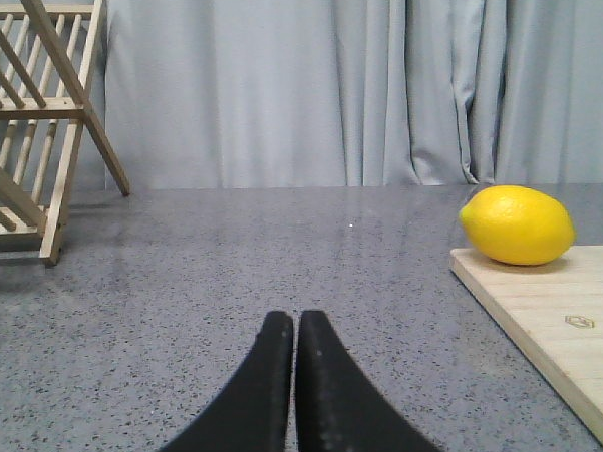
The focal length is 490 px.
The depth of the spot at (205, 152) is 76 cm.
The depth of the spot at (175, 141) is 75 cm.
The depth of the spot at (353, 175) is 78 cm.
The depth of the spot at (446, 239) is 54 cm.
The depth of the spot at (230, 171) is 78 cm.
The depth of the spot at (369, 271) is 46 cm.
